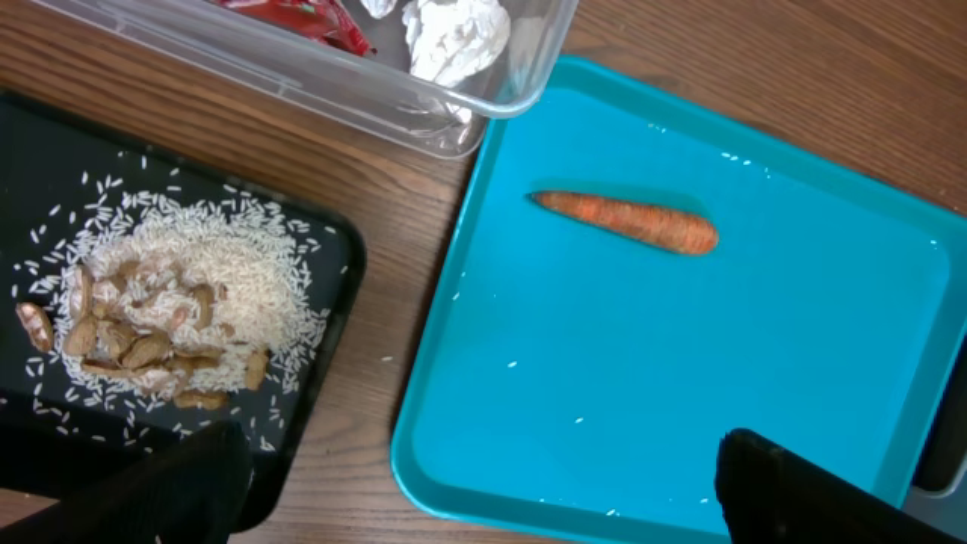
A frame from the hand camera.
> Choose right or left: which side of the black tray at column 58, row 145 is the carrot at column 673, row 228 on in the image?
[a] right
[b] left
a
> How should the gripper move laterally to line up with the teal tray at column 612, row 348: to the right or to the left?
[a] left
[b] right
b
> Starting at the teal tray at column 612, row 348 in the picture, would you move down or up to reach the carrot at column 673, row 228?
[a] up
[b] down
a
